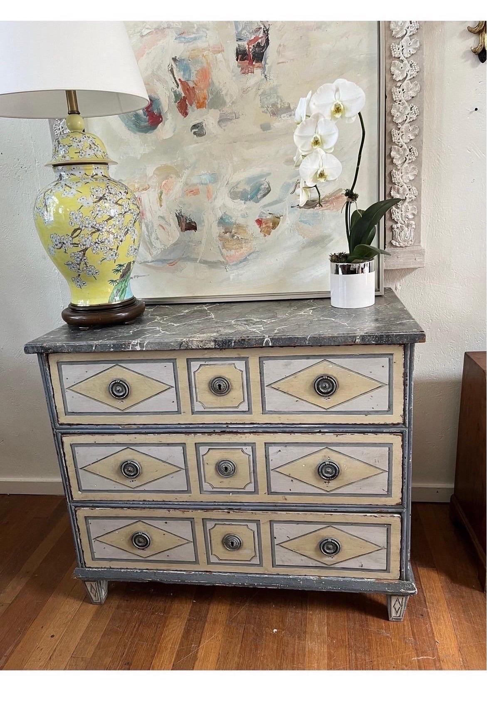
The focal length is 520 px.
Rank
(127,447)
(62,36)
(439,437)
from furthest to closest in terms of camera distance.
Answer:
(439,437) → (127,447) → (62,36)

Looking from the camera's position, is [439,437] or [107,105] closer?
[107,105]

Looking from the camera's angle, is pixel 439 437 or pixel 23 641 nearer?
pixel 23 641

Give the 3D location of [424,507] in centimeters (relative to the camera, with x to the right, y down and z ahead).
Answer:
(71, 62, 203)

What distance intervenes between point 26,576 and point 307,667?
1044mm

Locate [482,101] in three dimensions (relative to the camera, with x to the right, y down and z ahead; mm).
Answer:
(754, -787, 1628)

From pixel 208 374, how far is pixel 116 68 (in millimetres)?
836

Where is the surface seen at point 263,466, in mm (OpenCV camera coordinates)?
(55, 326, 1448)

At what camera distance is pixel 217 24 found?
1606mm

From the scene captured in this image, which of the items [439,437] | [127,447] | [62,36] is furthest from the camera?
[439,437]

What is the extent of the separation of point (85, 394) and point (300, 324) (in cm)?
64

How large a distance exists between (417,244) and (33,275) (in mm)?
1444

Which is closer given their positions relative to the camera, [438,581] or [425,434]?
[438,581]

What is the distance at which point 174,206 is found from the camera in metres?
1.77

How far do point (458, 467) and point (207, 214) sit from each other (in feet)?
4.26

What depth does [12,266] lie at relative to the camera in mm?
2033

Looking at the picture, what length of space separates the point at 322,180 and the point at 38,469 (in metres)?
1.74

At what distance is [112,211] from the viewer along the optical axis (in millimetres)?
1413

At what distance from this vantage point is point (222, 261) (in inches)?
70.4

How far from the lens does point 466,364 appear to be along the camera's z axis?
5.96 ft

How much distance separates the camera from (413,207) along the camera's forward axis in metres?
1.71

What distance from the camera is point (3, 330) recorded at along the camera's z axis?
6.95 feet

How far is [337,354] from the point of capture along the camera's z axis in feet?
4.36
